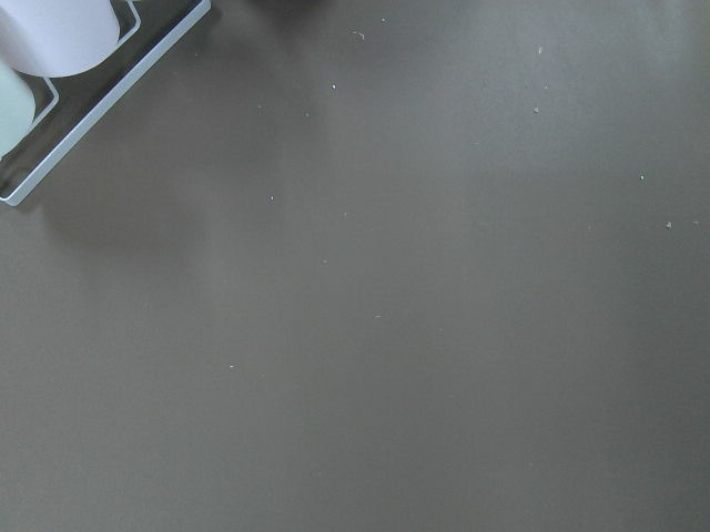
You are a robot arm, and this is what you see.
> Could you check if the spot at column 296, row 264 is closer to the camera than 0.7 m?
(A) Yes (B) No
(A)
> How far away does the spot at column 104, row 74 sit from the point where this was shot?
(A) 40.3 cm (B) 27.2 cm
(A)
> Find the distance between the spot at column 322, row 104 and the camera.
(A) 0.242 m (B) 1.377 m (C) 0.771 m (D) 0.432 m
(D)
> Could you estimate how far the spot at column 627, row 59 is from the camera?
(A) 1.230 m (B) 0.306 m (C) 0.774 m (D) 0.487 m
(D)
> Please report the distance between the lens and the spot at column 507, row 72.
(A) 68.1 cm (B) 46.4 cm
(B)
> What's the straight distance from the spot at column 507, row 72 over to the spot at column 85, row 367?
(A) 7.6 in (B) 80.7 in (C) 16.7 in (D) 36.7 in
(C)
